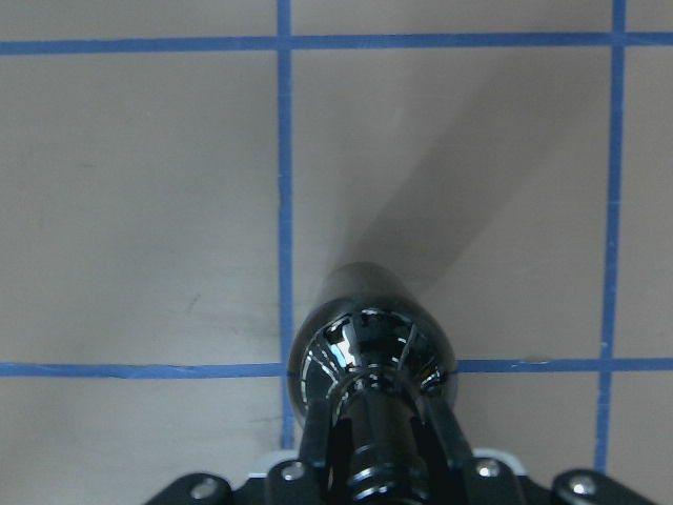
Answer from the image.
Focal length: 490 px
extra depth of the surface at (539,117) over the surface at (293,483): 9.6 in
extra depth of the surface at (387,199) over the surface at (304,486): 9.8 in
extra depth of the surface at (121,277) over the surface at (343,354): 6.9 in
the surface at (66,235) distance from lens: 14.2 in
